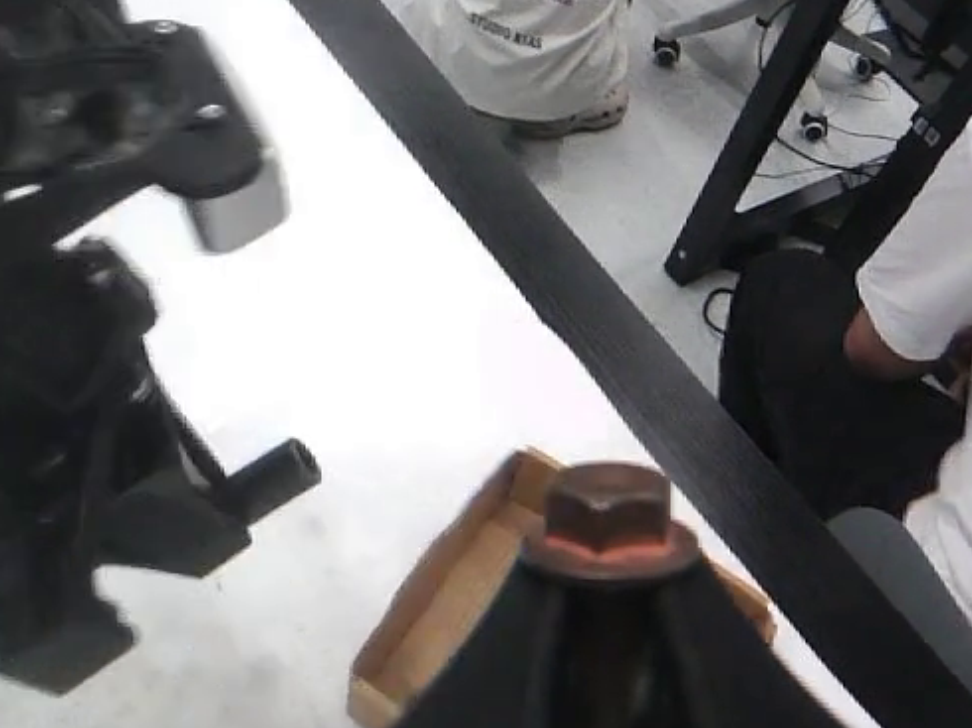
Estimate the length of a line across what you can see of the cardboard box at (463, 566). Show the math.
Real size ~ 16.4 cm
Edges: (359, 724), (539, 453)
Size in pixels = sqrt((539 - 359)**2 + (724 - 453)**2) = 325 px
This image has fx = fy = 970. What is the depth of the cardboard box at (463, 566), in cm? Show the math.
Distance from the camera = focal length * real size / size in pixels = 970 * 16.4 / 325 = 48.9 cm
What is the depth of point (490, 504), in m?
0.53
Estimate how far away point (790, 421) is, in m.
0.91
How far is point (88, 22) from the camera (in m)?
0.21
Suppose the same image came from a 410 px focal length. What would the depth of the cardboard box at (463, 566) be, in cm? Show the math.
Distance from the camera = focal length * real size / size in pixels = 410 * 16.4 / 325 = 20.7 cm
